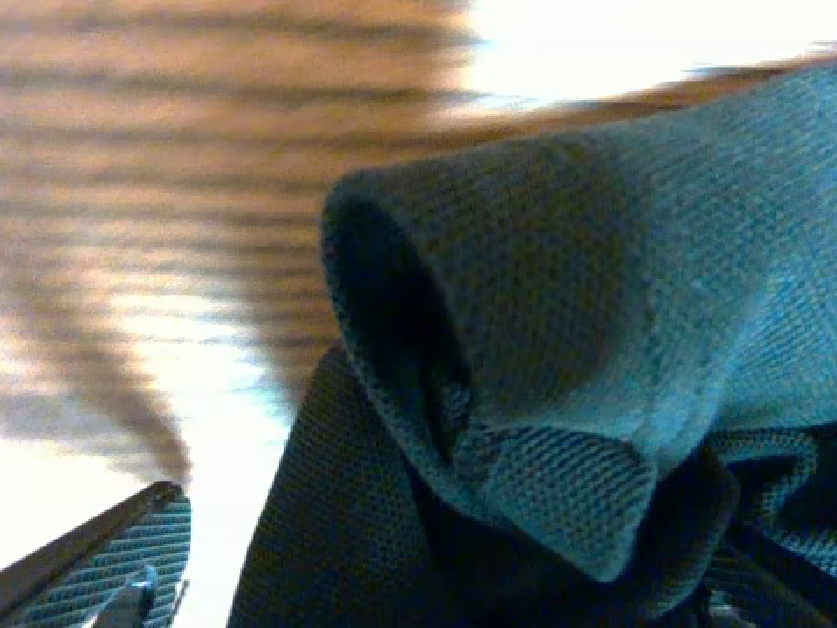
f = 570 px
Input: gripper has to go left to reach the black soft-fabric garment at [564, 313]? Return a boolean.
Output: False
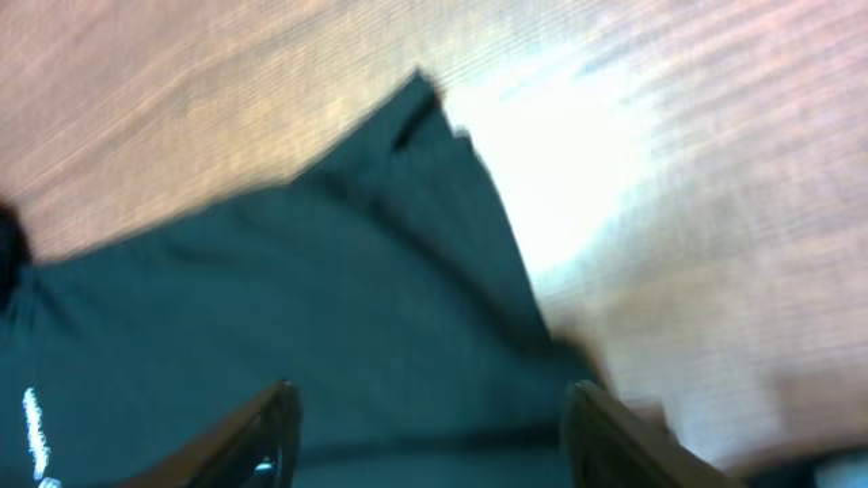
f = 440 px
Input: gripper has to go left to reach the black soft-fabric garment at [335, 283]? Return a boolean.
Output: True
